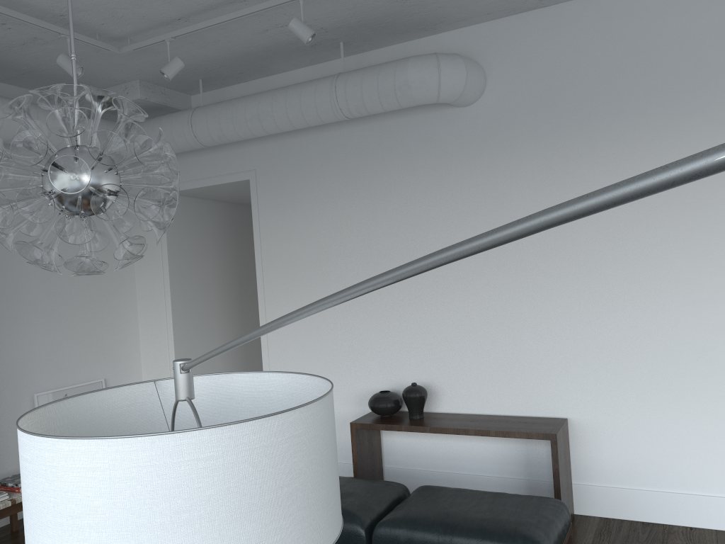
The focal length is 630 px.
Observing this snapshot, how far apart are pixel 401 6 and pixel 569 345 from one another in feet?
7.70

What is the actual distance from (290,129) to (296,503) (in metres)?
4.01

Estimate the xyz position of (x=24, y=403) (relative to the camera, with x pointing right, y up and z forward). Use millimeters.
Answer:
(-2522, -980, 4685)

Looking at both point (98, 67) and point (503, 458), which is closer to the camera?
point (503, 458)

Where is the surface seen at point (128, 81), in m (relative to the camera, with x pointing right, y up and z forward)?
(-1.81, 1.47, 4.85)

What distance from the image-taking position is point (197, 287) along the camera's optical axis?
19.1ft

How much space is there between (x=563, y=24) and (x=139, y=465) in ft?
13.1

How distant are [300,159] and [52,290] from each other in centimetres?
222

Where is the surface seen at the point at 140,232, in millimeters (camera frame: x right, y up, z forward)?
(-2000, 354, 5658)

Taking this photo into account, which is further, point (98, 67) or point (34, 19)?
point (98, 67)

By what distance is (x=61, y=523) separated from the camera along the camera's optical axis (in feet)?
2.36

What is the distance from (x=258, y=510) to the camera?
739 millimetres

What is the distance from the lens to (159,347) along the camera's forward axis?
18.4 ft

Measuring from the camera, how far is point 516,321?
413 centimetres

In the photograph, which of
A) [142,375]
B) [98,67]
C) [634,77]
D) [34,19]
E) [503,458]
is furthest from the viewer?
[142,375]

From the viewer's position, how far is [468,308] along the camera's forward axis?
14.0ft

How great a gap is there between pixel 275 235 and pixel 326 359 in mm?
1060

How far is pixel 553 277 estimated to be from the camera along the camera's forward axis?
401 cm

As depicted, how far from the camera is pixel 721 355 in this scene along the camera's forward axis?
3601mm

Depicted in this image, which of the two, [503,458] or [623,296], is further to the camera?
[503,458]

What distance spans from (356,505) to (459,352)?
4.89 ft

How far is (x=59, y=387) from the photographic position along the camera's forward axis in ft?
16.2

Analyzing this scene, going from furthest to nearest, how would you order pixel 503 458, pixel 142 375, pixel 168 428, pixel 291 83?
pixel 142 375, pixel 291 83, pixel 503 458, pixel 168 428
